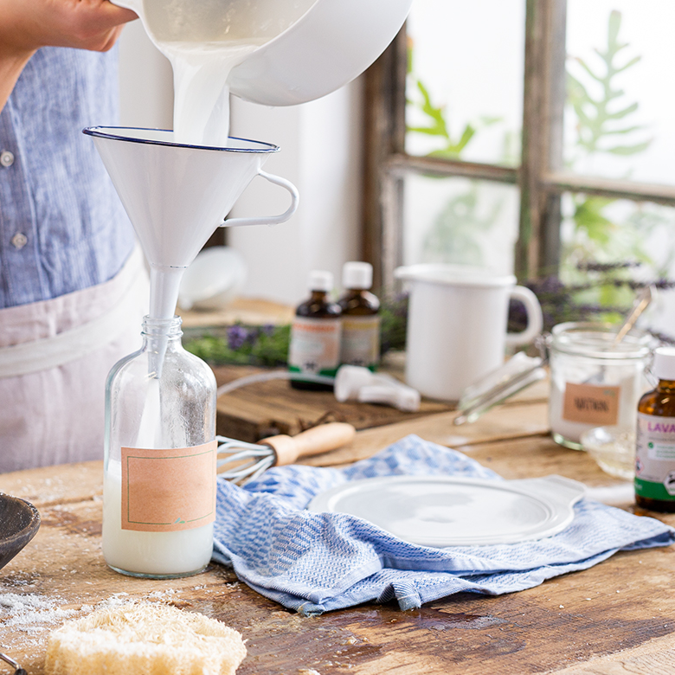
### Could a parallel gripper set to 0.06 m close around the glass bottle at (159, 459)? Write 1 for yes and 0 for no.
0

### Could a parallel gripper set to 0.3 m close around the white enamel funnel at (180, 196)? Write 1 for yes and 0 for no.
1

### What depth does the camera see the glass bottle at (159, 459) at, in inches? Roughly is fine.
46 in

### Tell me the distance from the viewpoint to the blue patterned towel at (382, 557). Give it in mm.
1211 mm

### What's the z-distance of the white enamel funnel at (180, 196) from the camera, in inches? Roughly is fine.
45 in

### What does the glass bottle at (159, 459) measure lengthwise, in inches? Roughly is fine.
8 in

